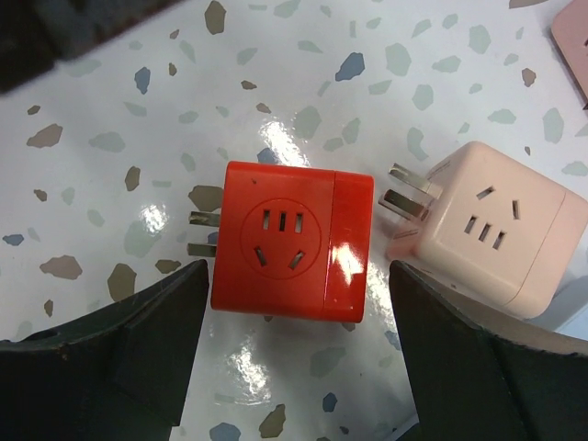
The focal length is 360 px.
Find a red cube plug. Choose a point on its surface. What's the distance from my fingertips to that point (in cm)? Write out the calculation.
Where the fingertips would meet: pixel (297, 269), depth ≈ 14.9 cm
Red cube plug: pixel (292, 247), depth ≈ 13.7 cm
Forward = object depth − fingertip depth = 13.7 − 14.9 = -1.2 cm
Right of the fingertips ≈ -0.2 cm
Down from the fingertips ≈ -1.0 cm
Straight-line distance = √(forward² + right² + down²) = √((-1.2)² + (-0.2)² + (-1.0)²) = 1.6 cm
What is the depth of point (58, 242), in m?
0.196
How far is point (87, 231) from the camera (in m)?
0.196
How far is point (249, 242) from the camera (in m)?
0.137
